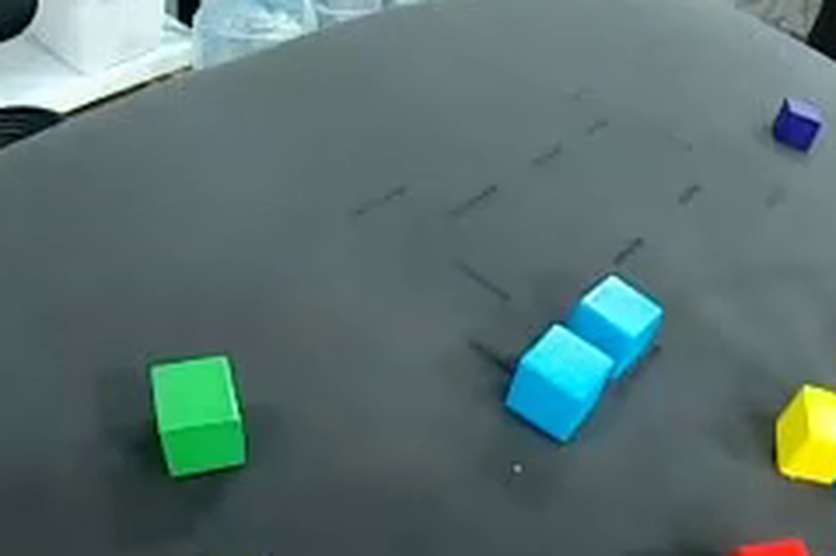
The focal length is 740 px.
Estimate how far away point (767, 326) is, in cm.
39.6
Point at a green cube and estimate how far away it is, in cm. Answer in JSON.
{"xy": [197, 407], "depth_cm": 23.8}
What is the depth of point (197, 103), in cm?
41.9
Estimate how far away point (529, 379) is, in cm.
29.6
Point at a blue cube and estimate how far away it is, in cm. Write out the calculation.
Pixel: (561, 372)
Edge pixels: (532, 424), (584, 342)
Size in pixels = sqrt((584 - 532)^2 + (424 - 342)^2) = 97 px
Actual size: about 4.0 cm
Depth = focal length * actual size / size in pixels = 740 * 4.0 / 97 = 30.5 cm
